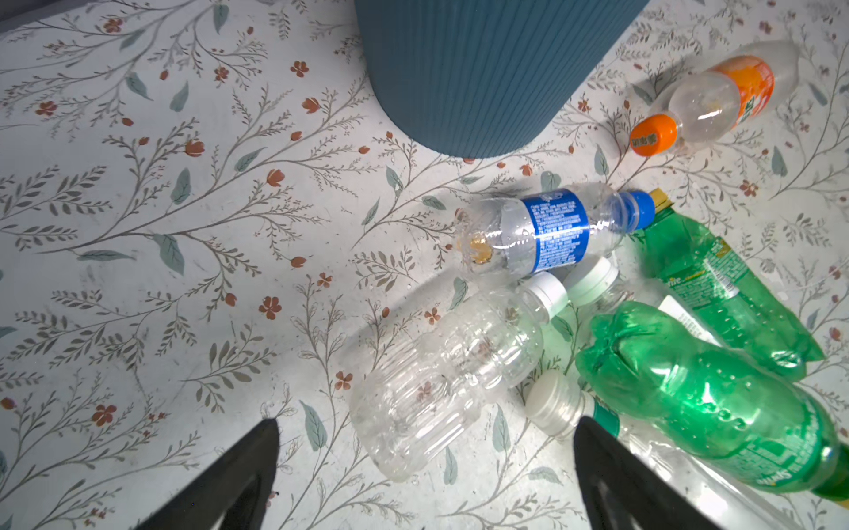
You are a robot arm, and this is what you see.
**Which way should the wrist camera pan, left or right, to push the orange-labelled bottle at column 721, row 92 out of the image soonest?
(A) right
(B) left**
B

**After rotating the frame by 180°, which direction from the crumpled green bottle at column 708, row 394, left or right, would you look to find the blue-labelled bottle at column 546, row 234?
(A) right
(B) left**
A

**If the next step is backing off from the crumpled green bottle at column 708, row 394, which way, left or right in the camera image, should the gripper head?
(A) left
(B) right**
A

**Using only one horizontal arrow key, which one, left or right, walks a crosshair from the orange-labelled bottle at column 721, row 92 onto the blue-labelled bottle at column 546, row 234?
(A) right
(B) left**
B

**If a horizontal line sweeps down the photo from its top edge, which would it touch first, the blue-labelled bottle at column 546, row 234 or the orange-labelled bottle at column 721, row 92?
(A) the orange-labelled bottle
(B) the blue-labelled bottle**
A

